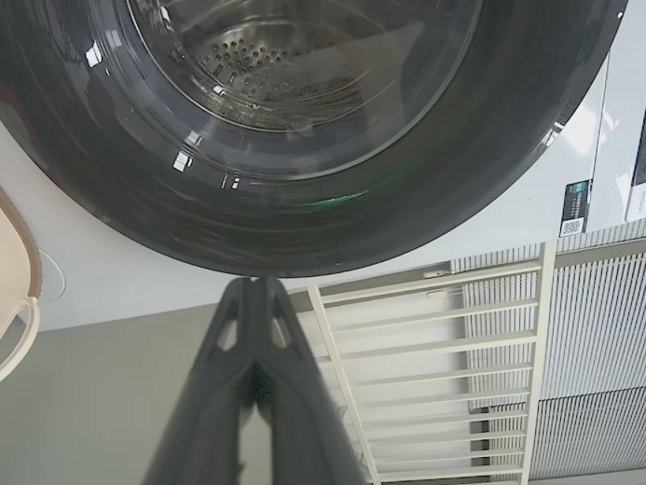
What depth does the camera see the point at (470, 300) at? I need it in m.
It's 1.788 m away.
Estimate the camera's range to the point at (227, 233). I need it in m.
Roughly 0.464 m.
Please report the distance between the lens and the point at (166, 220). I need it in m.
Roughly 0.435 m from the viewpoint.
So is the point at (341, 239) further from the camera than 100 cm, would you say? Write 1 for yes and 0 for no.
0
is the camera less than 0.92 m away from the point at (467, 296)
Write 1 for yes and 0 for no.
0
